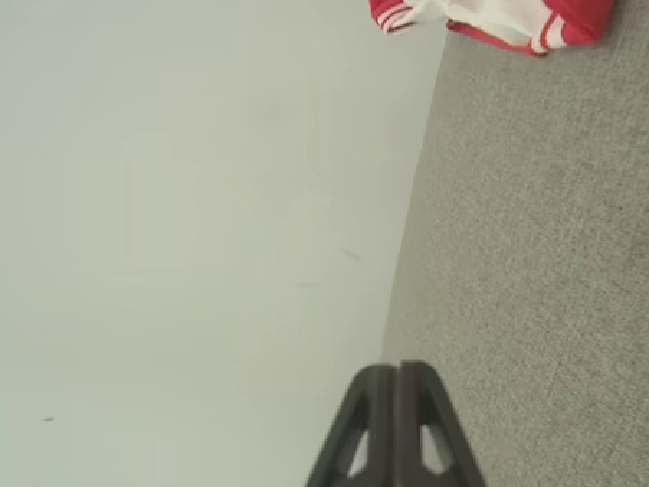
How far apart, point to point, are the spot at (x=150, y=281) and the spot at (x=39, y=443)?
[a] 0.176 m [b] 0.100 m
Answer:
[a] 0.176 m
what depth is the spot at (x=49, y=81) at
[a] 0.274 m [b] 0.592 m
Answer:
[b] 0.592 m
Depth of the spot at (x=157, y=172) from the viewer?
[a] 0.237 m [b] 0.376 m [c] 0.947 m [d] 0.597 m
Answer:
[d] 0.597 m
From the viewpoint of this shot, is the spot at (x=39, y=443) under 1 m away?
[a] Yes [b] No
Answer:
[a] Yes
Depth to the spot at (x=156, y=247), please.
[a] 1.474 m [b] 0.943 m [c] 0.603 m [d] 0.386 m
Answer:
[c] 0.603 m
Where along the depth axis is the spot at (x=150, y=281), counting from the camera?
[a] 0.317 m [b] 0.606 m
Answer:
[b] 0.606 m
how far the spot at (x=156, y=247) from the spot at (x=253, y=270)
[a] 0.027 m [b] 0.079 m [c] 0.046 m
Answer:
[b] 0.079 m
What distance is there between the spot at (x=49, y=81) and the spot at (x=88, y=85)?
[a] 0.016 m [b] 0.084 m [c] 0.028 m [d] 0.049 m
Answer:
[c] 0.028 m
